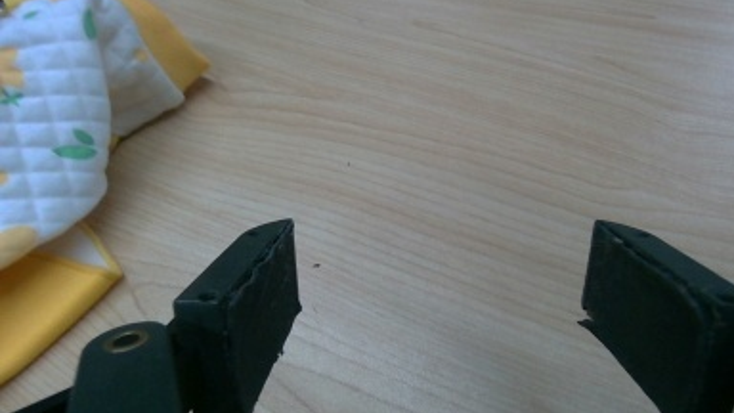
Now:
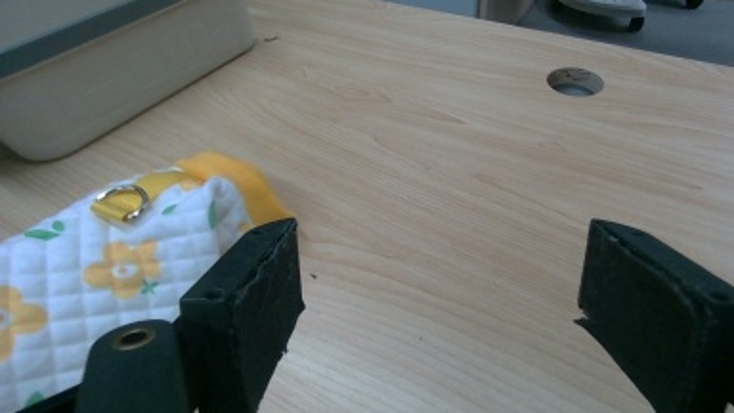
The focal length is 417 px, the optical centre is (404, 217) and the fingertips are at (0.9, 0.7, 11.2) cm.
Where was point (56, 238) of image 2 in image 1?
out of view
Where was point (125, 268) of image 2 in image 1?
out of view
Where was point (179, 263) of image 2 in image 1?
[49, 74]
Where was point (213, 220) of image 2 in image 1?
[91, 31]
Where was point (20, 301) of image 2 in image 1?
out of view
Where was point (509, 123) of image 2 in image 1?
out of view
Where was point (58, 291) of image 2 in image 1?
out of view
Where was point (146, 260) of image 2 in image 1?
[5, 68]
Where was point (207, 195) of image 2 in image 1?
[80, 3]
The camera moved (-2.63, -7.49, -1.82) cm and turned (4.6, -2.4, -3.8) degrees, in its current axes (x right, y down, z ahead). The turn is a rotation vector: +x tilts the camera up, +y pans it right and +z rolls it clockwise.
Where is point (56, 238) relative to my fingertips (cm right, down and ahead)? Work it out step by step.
Match in image 1: out of view, so can't triangulate
Estimated depth ≈ 18.3 cm
Right of the camera ≈ -15.5 cm
Down from the camera ≈ 0.9 cm
From the fingertips = (right, down, depth) − fingertips = (-15.5, 0.9, 18.3) − (0.9, 0.7, 11.2) = (-16.4, 0.2, 7.1) cm
Between the fingers? no
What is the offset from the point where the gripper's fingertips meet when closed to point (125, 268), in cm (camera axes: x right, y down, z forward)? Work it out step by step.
Match in image 1: out of view, so can't triangulate
Estimated depth ≈ 18.8 cm
Right of the camera = (x − centre x) × depth / focal length = (125 − 404) × 18.8 / 417 = -12.6 cm
Down from the camera = (y − centre y) × depth / focal length = (268 − 217) × 18.8 / 417 = 2.3 cm
From the fingertips = (right, down, depth) − fingertips = (-12.6, 2.3, 18.8) − (0.9, 0.7, 11.2) = (-13.5, 1.6, 7.6) cm
Between the fingers? no
